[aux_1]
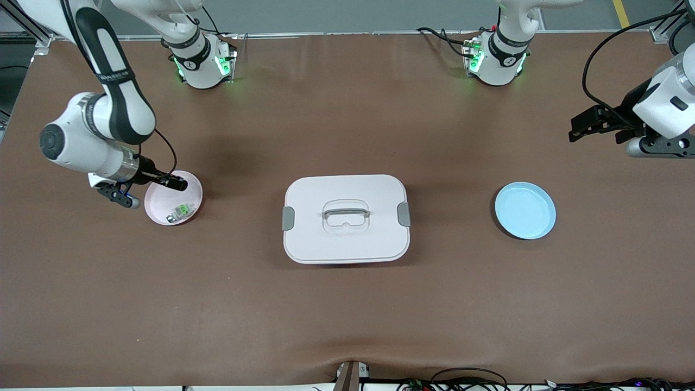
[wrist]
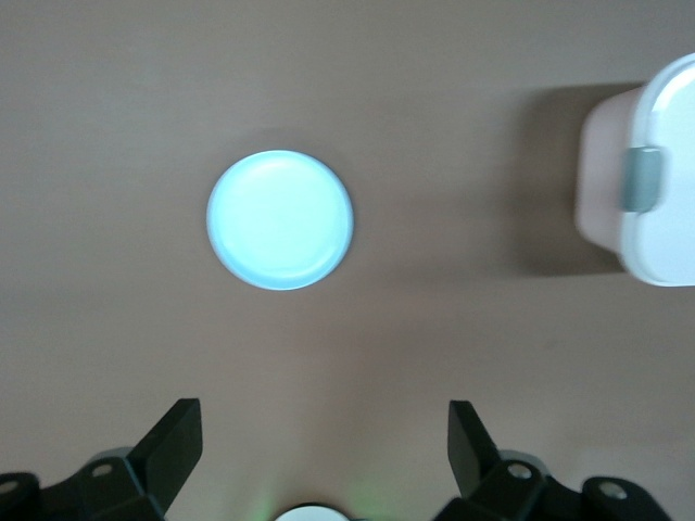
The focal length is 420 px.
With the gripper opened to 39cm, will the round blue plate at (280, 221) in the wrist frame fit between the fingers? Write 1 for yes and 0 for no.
1
